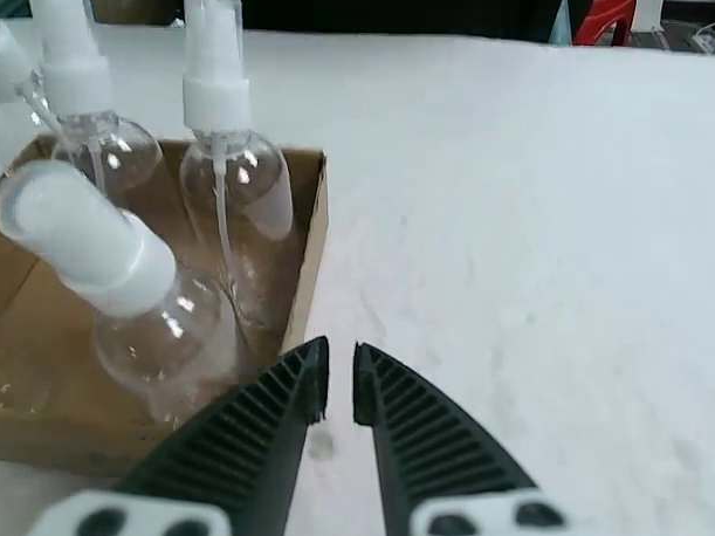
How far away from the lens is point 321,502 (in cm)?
22.3

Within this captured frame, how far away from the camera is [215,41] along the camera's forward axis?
17.7 cm

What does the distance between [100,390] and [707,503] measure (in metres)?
0.278

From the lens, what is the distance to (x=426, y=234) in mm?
325

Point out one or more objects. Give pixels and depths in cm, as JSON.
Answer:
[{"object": "capped bottle", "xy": [228, 166], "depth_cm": 21.1}]

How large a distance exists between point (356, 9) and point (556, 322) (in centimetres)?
45.8

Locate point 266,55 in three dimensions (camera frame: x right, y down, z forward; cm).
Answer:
(-8.0, -18.6, 46.6)

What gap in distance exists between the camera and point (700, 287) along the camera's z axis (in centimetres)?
30.0

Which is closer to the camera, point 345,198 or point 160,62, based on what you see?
point 345,198

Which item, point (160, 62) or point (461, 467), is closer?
point (461, 467)

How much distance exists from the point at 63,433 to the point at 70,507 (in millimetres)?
146

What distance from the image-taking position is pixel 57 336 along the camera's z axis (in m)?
0.272

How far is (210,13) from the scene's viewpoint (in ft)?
0.563

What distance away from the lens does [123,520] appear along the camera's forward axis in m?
0.072

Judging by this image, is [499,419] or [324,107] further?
[324,107]

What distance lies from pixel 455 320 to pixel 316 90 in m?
0.241

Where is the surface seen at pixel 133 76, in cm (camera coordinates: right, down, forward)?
(-18.6, -16.0, 44.5)

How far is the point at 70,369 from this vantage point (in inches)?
10.23
